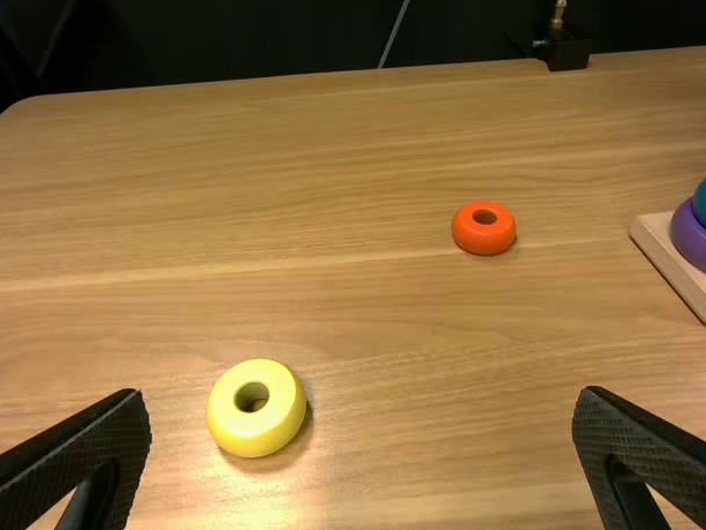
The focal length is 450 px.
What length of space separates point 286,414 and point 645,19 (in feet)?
2.473

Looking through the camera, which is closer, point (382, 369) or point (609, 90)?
point (382, 369)

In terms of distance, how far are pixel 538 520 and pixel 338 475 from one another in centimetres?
8.8

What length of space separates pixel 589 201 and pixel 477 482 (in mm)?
242

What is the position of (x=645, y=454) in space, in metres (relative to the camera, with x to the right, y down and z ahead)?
(0.042, 0.027, 0.064)

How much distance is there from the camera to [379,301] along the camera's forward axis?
0.284 m

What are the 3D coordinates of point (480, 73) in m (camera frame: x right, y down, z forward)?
(0.155, -0.234, 0.542)

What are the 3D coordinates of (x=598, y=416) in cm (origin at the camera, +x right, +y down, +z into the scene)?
(4.1, 2.5, 7.4)

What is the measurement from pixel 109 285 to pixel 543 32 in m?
0.559

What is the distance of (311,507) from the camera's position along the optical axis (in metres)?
0.198

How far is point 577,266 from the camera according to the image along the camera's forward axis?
0.295 meters

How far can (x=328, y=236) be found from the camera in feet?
1.091

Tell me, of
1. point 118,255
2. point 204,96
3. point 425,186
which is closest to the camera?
point 118,255

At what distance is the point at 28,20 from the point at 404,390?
0.655m

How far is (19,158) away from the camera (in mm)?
453

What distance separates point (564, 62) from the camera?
52.9 cm

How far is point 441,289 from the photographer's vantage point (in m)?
0.288

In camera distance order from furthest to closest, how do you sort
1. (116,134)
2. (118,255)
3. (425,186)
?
(116,134)
(425,186)
(118,255)

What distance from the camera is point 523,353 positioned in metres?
0.249

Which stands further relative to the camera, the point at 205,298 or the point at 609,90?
the point at 609,90

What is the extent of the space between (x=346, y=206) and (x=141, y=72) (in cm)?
45.1

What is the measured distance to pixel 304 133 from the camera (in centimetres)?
45.5

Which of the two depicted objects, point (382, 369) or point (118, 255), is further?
point (118, 255)
